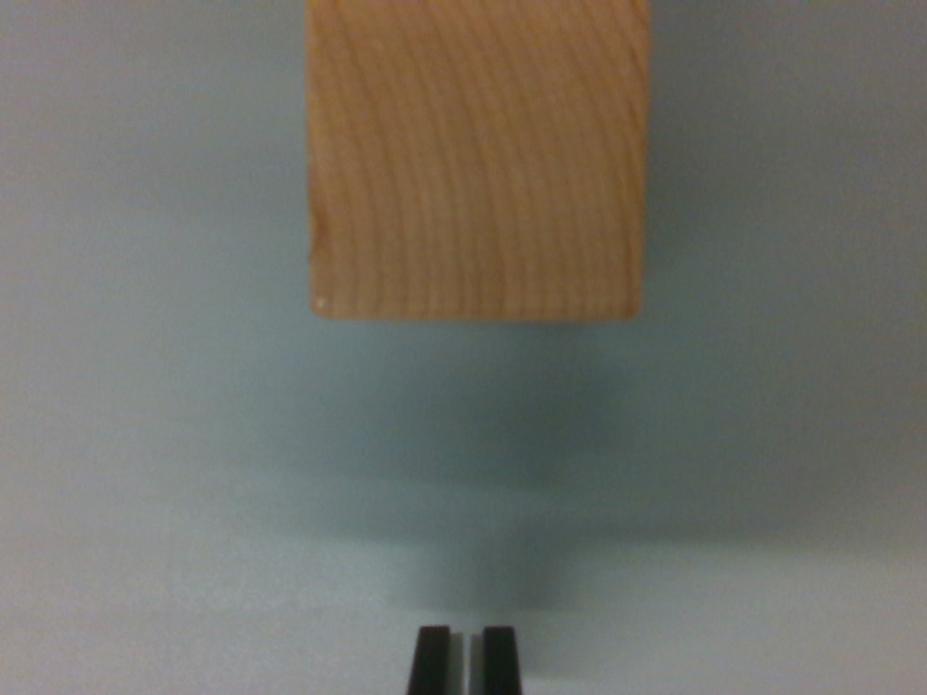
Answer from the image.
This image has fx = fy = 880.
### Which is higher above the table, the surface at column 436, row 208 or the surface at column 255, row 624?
The surface at column 436, row 208.

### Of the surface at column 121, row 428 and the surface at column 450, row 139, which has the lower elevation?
The surface at column 121, row 428.

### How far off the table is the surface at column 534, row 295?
4.3cm.

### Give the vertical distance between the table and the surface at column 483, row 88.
4.4cm.

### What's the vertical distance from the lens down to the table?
16.0cm.

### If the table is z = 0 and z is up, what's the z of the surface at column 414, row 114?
4.4cm.

